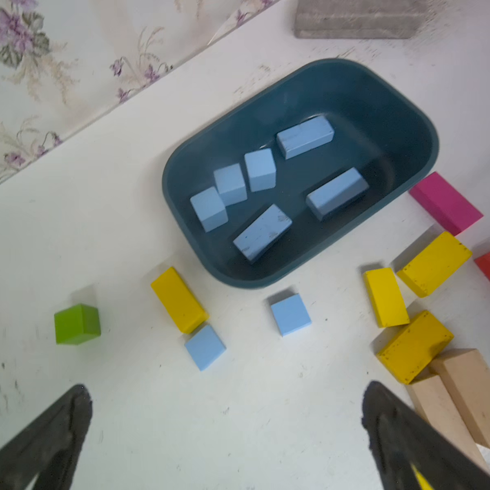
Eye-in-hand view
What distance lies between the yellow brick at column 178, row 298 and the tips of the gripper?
Approximately 17.8 centimeters.
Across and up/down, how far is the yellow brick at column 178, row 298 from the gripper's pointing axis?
4.7 centimeters to the left and 7.9 centimeters down.
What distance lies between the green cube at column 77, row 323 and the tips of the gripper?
Approximately 23.2 centimeters.
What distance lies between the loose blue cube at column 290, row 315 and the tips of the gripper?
Approximately 17.6 centimeters.
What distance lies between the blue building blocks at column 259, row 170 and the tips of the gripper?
Approximately 24.3 centimeters.
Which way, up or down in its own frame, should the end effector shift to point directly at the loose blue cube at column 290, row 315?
Down.
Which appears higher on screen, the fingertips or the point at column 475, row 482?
The fingertips.
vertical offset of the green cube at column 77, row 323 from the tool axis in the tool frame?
10.3 centimeters down.
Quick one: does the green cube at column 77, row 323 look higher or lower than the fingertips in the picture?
Higher.
